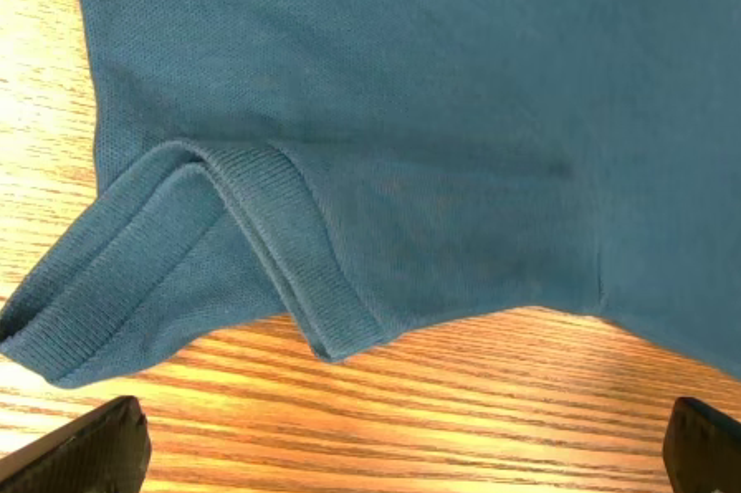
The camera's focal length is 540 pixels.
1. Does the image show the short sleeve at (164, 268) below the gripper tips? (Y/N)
N
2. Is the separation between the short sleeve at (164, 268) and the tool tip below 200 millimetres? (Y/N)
Y
